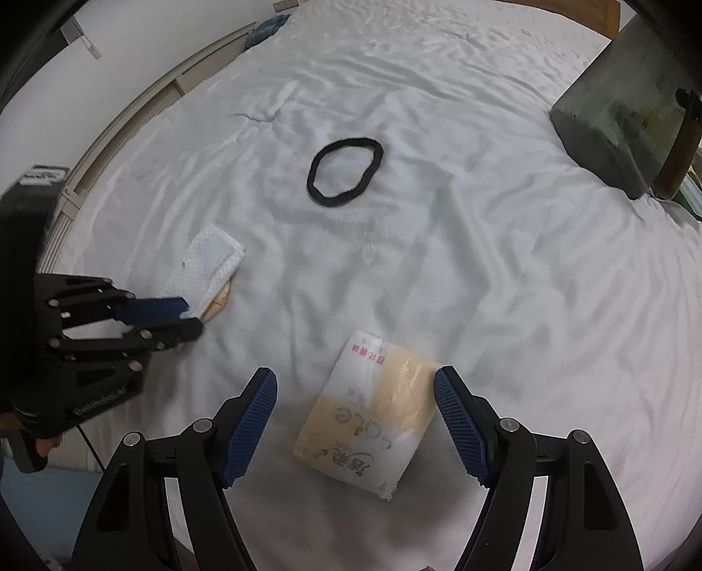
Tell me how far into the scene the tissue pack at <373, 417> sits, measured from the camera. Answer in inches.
Around 4.5 in
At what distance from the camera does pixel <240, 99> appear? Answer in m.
Around 0.299 m
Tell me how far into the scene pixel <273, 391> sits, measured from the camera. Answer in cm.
Around 10.8 cm
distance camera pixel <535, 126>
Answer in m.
Around 0.184 m
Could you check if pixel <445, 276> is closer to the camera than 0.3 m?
Yes
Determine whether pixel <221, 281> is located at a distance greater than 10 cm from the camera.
Yes
